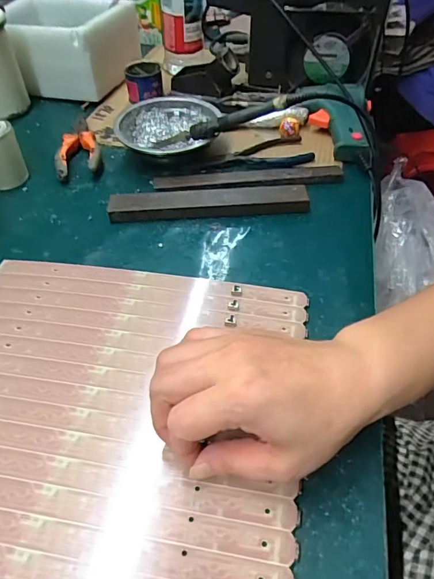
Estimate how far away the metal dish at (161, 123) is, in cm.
52.4
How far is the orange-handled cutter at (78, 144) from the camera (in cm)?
53.0
